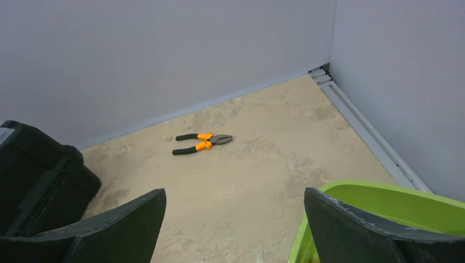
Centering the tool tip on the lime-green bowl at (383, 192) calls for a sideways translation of 8 in right.
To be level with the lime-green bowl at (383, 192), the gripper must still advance 4 in.
